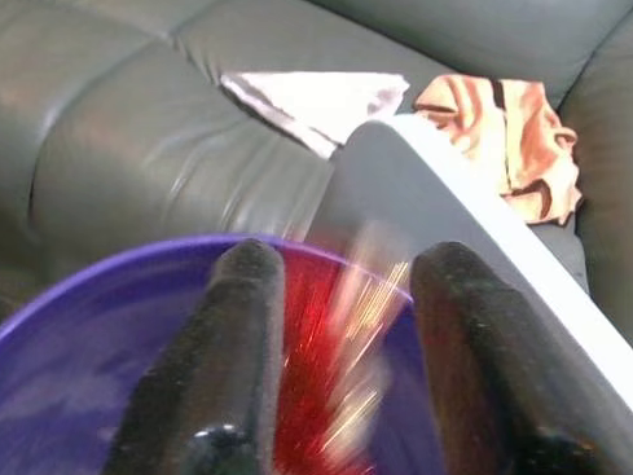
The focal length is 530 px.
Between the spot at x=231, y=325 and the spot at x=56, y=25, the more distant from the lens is the spot at x=56, y=25.
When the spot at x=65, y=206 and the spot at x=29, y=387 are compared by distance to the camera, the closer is the spot at x=29, y=387.
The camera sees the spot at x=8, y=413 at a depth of 10 inches.
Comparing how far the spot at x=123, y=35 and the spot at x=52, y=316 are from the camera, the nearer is the spot at x=52, y=316.
